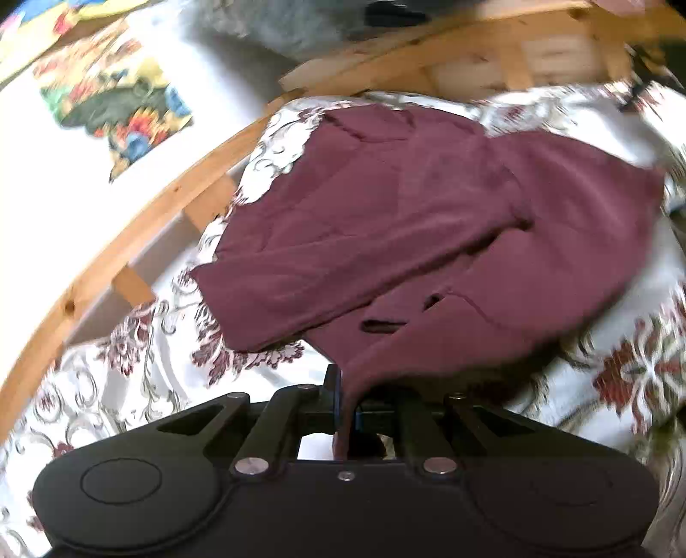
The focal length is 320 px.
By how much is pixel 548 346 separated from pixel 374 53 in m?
0.599

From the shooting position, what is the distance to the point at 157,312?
42.2 cm

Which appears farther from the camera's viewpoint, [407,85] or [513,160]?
[407,85]

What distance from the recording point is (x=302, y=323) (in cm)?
32.8

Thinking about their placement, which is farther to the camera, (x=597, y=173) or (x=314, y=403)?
(x=597, y=173)

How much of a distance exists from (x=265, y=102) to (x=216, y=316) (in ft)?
1.994

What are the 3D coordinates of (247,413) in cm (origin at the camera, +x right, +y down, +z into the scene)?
(-3.0, 3.4, 8.7)

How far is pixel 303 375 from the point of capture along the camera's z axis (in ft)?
0.963

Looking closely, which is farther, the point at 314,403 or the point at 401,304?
the point at 401,304

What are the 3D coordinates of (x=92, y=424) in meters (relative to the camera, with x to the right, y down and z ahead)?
(-0.345, 0.173, 0.306)

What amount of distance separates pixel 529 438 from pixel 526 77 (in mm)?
558

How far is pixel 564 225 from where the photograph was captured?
0.219 metres

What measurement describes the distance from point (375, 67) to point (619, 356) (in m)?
0.603

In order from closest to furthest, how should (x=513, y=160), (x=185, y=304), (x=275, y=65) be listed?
(x=513, y=160), (x=185, y=304), (x=275, y=65)

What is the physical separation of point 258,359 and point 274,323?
4.2 cm

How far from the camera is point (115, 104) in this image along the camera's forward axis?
428 mm

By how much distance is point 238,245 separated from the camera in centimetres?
42.6

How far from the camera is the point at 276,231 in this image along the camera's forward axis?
1.313ft

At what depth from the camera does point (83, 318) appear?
1.333ft

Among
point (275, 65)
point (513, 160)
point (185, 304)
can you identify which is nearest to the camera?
point (513, 160)

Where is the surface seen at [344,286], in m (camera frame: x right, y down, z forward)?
(-0.003, -0.011, 0.331)

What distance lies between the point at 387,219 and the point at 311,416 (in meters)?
0.313

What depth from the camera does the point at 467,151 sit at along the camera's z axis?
34.7 cm
